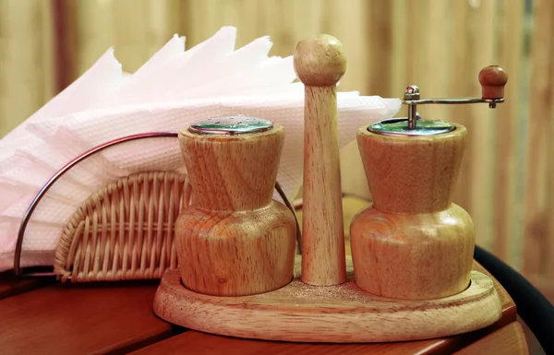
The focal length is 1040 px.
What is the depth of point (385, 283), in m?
0.509
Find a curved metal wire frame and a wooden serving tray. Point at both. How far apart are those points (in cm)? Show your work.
Curved metal wire frame: pixel (72, 165), depth ≈ 56.5 cm
Wooden serving tray: pixel (328, 312), depth ≈ 50.1 cm
Difference across the image ≈ 15.3 cm
Depth difference = 56.5 - 50.1 = 6.4 cm
Distance = √(difference across the image² + depth difference²) = √(15.3² + 6.4²) = 16.6 cm
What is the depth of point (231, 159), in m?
0.502
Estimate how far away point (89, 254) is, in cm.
57.7
